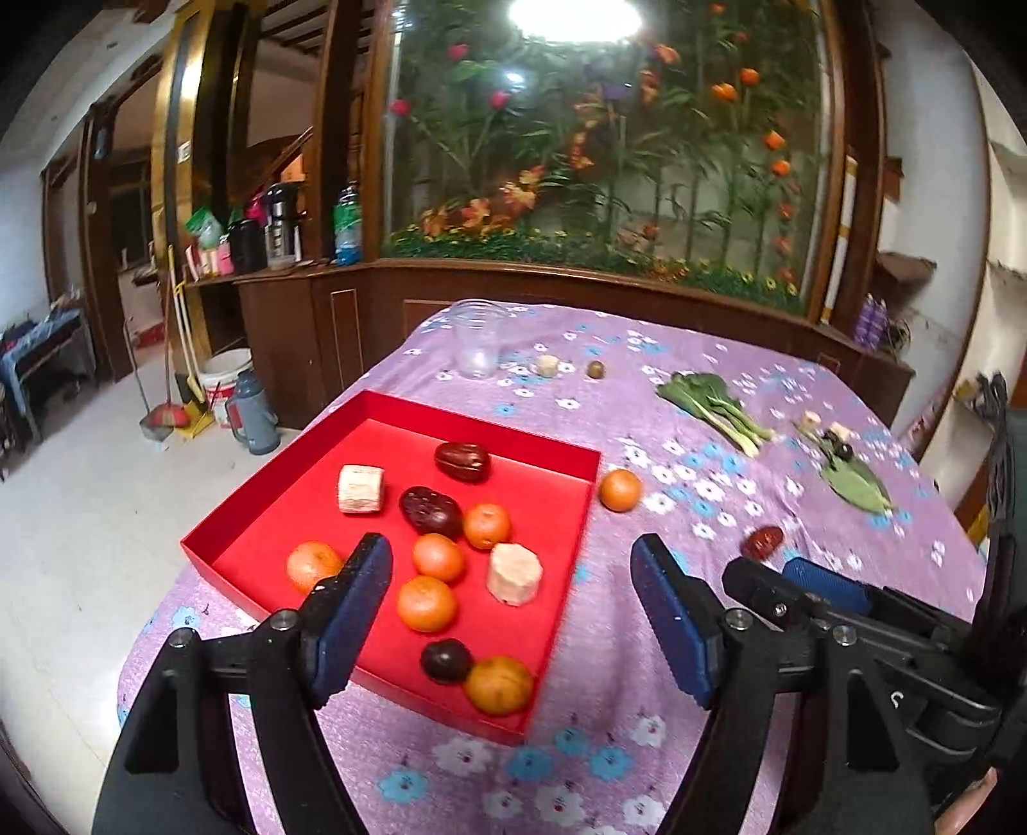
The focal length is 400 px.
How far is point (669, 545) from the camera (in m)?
0.28
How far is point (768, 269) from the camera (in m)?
1.23
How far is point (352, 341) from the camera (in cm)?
149.4
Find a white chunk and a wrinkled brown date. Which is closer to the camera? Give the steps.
White chunk: at (515, 569), depth ≈ 22.7 cm
Wrinkled brown date: at (465, 462), depth ≈ 31.0 cm
Depths: 22.7 < 31.0
Closer to the camera: white chunk
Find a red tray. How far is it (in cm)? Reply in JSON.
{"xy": [543, 480], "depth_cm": 33.3}
